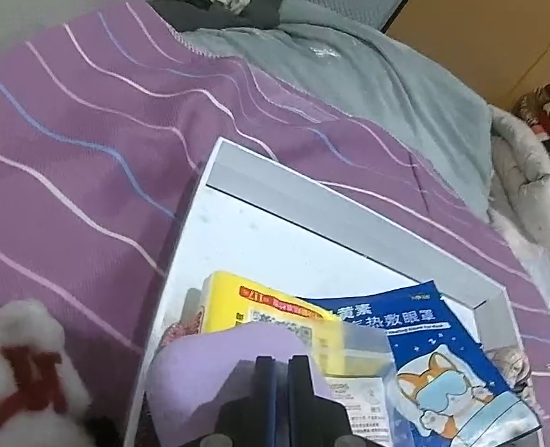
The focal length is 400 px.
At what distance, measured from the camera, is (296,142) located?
296 mm

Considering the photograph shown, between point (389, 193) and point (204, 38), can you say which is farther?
point (204, 38)

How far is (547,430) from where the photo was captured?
0.802ft

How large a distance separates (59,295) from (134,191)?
74mm

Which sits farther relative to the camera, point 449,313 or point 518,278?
point 518,278

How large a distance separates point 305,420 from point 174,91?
0.23 meters

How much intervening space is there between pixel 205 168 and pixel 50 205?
0.259ft

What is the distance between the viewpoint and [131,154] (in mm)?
198

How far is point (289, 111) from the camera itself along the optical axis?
32.9cm

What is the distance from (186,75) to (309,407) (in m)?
0.26

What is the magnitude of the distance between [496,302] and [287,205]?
0.20m

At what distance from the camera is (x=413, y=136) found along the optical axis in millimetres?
617

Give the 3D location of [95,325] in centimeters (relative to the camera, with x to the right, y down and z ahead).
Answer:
(-7.1, 3.8, 14.0)

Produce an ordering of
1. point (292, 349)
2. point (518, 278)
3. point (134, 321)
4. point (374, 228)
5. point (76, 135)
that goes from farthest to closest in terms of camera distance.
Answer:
point (518, 278)
point (374, 228)
point (76, 135)
point (134, 321)
point (292, 349)

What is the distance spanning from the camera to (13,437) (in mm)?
73

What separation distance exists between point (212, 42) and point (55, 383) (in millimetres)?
444

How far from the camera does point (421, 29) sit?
88.3 cm

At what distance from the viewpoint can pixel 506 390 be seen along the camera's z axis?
164 millimetres

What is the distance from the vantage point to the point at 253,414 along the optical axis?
90 mm

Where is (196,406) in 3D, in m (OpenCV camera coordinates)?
(-0.023, 0.053, 0.105)

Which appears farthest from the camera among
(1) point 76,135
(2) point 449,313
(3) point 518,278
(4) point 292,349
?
(3) point 518,278

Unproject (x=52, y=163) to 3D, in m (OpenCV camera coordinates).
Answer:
(-0.105, -0.031, 0.164)

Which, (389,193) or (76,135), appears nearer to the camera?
(76,135)
